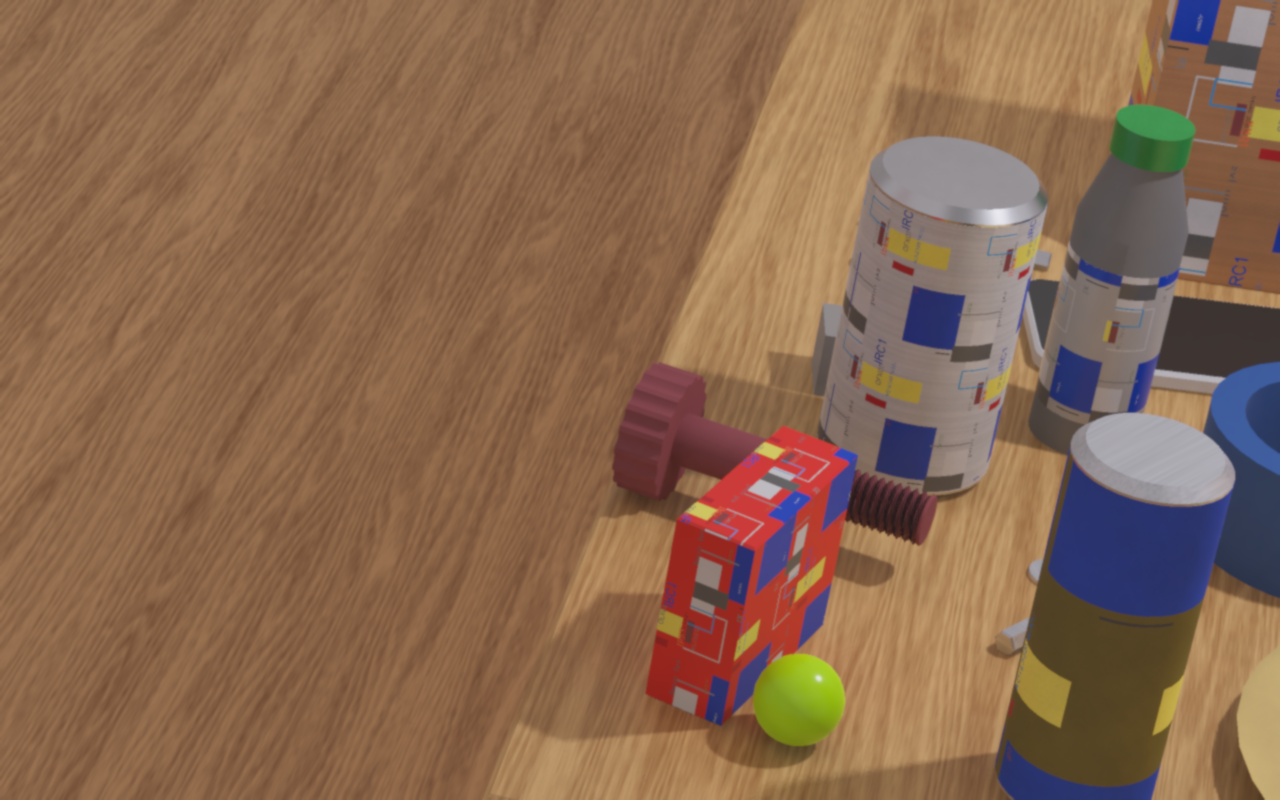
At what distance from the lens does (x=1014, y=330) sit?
56.86 inches

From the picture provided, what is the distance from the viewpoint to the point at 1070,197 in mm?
1712

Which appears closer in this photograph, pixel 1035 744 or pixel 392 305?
pixel 1035 744

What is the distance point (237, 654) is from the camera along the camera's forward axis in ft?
8.049

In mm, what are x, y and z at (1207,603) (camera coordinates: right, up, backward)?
(207, -74, -1430)

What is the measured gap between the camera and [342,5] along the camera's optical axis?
3.326m

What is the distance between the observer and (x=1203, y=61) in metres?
1.608

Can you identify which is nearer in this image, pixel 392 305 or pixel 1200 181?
pixel 1200 181

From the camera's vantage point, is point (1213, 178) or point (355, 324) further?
point (355, 324)

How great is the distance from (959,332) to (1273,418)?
14.7 centimetres

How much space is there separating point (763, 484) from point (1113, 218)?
8.81 inches

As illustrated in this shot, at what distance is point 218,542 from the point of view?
2563mm

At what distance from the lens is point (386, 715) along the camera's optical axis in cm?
242.0

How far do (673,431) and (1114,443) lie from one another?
220 millimetres

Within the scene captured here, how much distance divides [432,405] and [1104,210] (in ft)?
4.376

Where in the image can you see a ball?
(798, 700)

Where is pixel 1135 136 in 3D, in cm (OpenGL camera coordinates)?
(18.3, 9.8, -145.3)

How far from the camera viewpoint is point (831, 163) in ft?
5.596
